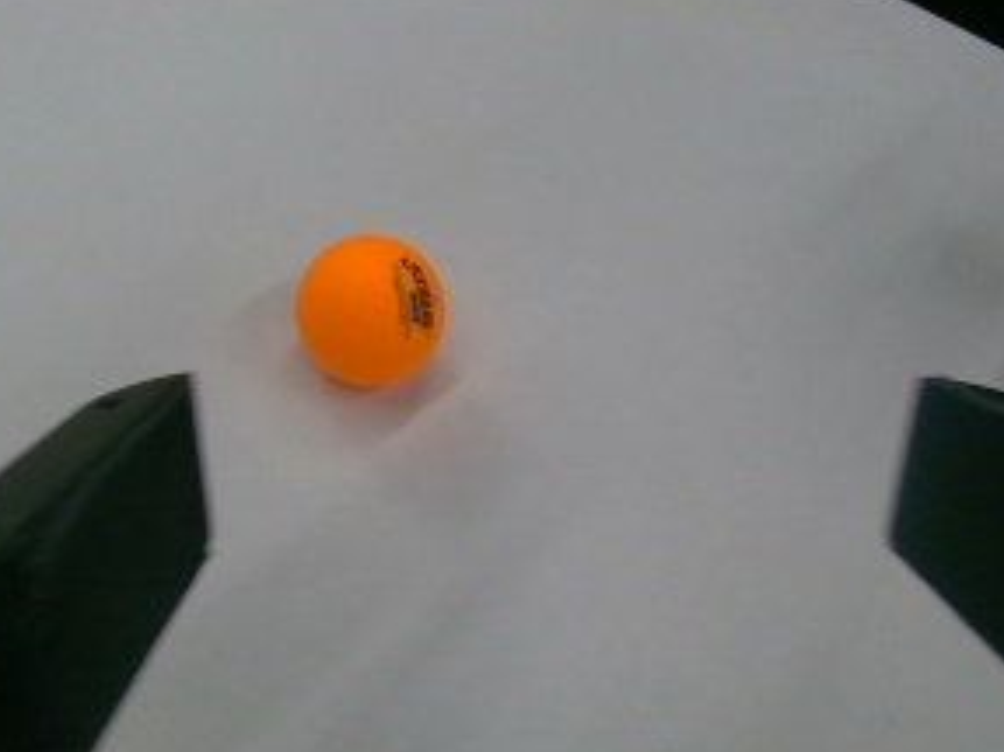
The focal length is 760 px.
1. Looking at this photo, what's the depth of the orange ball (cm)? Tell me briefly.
Depth: 18.8 cm.
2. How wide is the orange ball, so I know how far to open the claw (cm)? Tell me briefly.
Approximately 3.8 cm.
